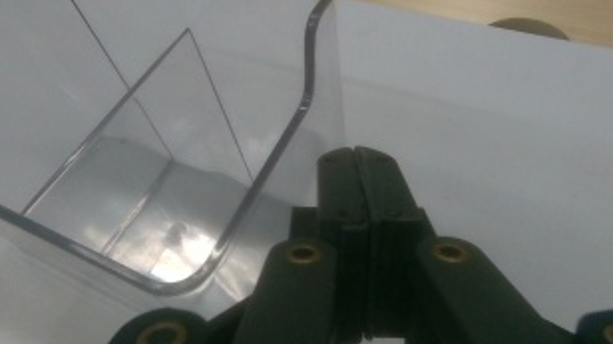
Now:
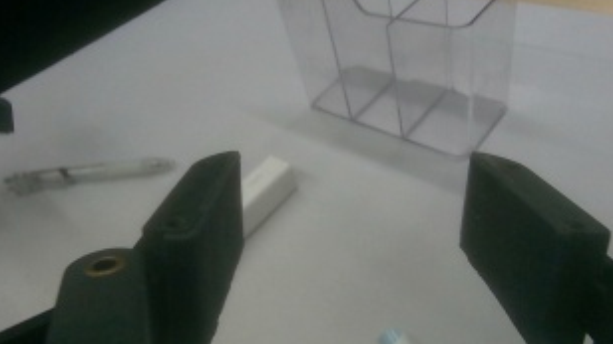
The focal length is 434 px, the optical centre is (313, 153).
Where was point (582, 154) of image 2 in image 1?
hidden
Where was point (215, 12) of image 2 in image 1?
out of view
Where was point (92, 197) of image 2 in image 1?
out of view
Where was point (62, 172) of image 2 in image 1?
out of view
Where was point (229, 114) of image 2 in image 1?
out of view
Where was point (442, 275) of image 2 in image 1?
out of view
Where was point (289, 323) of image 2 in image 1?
out of view
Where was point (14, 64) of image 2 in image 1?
out of view
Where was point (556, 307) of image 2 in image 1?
on the gripper
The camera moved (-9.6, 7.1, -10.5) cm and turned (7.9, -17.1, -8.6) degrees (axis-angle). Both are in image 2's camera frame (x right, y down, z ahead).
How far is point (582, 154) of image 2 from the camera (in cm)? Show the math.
Same point in image 1: hidden, so can't triangulate
Depth by eye ≈ 23.7 cm
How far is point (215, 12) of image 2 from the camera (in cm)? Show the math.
Same point in image 1: out of view, so can't triangulate
Depth by eye ≈ 49.9 cm
